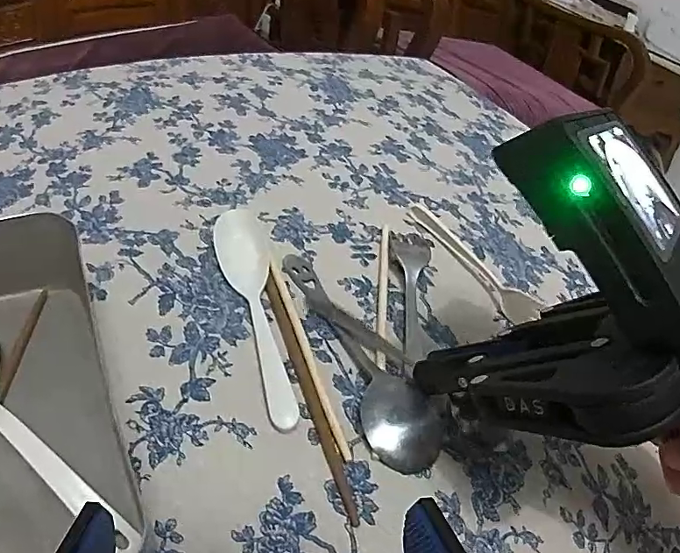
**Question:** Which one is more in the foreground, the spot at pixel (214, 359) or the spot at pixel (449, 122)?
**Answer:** spot at pixel (214, 359)

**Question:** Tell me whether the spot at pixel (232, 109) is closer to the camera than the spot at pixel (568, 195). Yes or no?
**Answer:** No.

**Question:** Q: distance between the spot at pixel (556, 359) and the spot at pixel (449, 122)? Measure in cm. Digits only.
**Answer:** 45.8

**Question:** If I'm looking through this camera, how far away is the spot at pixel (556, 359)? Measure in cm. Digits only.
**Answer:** 19.6

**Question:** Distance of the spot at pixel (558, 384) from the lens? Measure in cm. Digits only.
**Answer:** 17.2

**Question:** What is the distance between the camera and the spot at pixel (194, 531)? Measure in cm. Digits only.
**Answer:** 20.0

